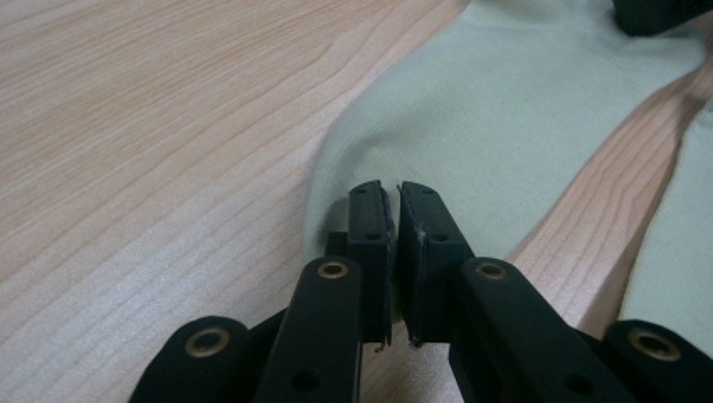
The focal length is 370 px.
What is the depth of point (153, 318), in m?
0.099
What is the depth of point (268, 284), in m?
0.104
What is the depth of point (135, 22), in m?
0.144
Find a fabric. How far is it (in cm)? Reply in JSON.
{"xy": [670, 291], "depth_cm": 10.9}
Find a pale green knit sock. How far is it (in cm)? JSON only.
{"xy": [483, 121], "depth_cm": 11.6}
